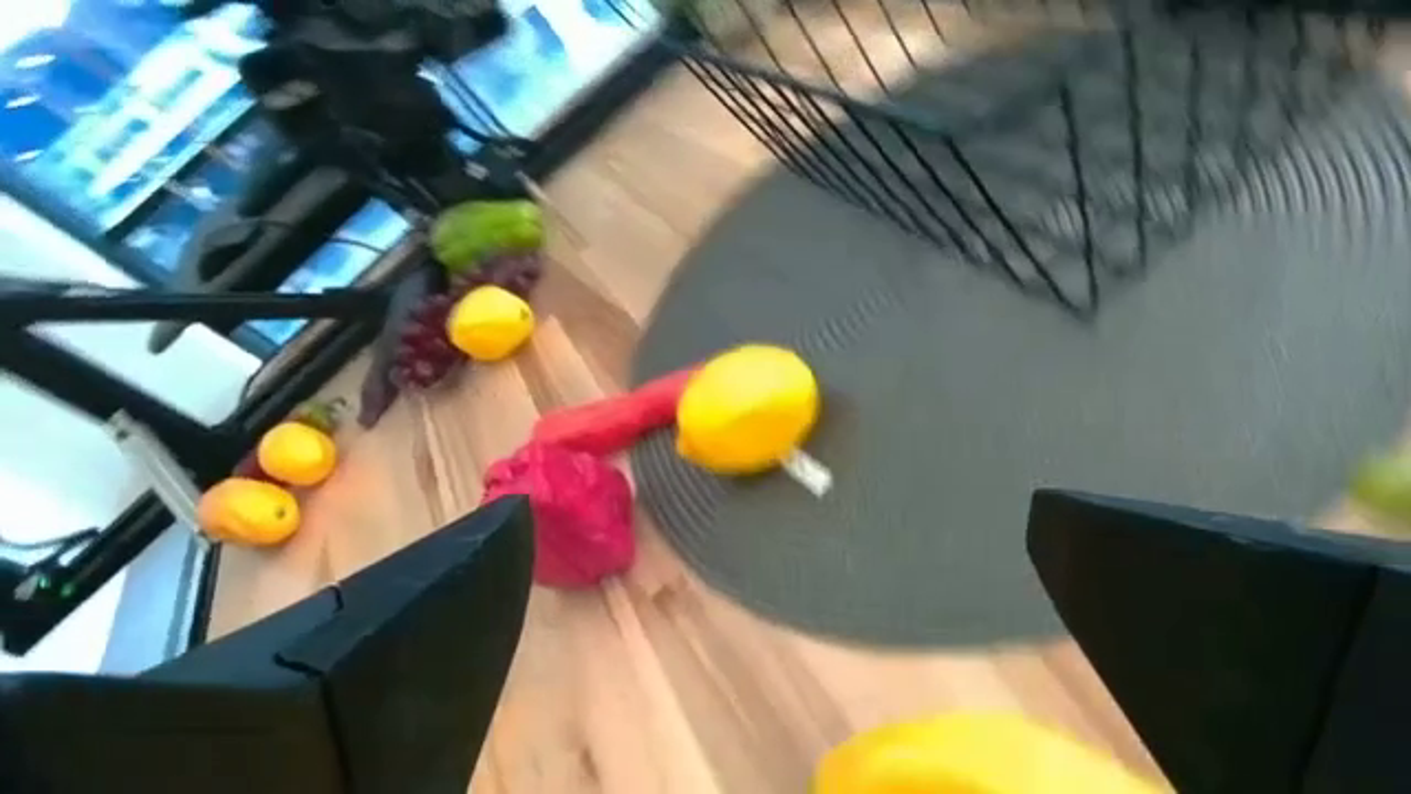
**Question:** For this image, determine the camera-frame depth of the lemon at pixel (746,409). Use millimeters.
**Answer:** 315 millimeters.

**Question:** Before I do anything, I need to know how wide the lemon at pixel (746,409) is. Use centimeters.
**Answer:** 6.4 centimeters.

